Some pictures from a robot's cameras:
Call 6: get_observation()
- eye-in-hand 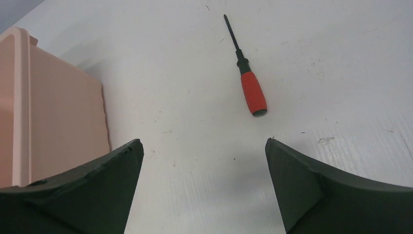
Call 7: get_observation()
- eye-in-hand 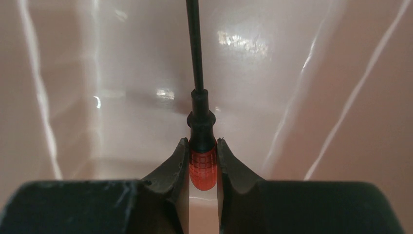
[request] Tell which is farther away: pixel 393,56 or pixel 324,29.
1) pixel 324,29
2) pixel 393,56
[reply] 1) pixel 324,29
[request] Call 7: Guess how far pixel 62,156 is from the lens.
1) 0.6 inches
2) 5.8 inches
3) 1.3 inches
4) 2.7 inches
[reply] 2) 5.8 inches
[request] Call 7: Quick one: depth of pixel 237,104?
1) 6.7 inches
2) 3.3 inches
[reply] 1) 6.7 inches
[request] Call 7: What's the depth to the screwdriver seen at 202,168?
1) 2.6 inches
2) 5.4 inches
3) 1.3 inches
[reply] 2) 5.4 inches
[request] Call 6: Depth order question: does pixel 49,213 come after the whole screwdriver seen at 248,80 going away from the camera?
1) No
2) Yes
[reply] 1) No
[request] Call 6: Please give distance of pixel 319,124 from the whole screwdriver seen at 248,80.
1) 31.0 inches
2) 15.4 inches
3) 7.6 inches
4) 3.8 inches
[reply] 4) 3.8 inches
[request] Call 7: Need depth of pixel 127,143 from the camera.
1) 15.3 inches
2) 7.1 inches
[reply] 2) 7.1 inches
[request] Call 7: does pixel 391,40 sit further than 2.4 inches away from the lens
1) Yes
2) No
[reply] 1) Yes
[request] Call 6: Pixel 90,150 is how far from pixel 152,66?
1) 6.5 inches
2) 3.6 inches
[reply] 1) 6.5 inches
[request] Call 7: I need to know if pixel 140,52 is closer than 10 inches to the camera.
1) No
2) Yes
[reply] 2) Yes
